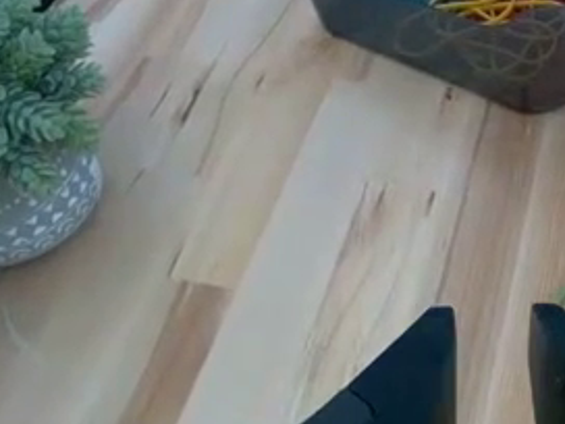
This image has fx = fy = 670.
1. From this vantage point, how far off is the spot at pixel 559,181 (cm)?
Maybe 33.0 cm.
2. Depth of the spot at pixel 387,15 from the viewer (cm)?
Around 37.9 cm.
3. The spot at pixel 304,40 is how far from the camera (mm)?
It's roughly 441 mm from the lens.
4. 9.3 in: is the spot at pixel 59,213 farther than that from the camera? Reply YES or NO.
YES
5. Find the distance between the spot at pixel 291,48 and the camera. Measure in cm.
About 43.8 cm from the camera.
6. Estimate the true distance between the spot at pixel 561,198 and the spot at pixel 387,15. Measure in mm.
~144 mm
